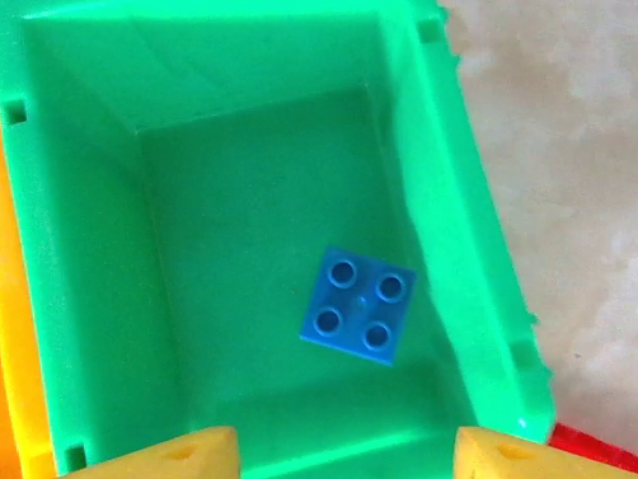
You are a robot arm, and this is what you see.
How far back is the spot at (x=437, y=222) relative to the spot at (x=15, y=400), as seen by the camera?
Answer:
2.5cm
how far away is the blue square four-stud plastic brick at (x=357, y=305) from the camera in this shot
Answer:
16.0cm
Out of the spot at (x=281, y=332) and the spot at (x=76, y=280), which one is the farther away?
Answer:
the spot at (x=281, y=332)
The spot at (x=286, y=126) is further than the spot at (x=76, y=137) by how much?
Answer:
5.8cm
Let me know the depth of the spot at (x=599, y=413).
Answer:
19.4cm
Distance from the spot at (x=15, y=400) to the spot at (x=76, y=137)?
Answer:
7.7cm
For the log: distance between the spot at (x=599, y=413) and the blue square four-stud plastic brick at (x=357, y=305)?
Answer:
11.8cm
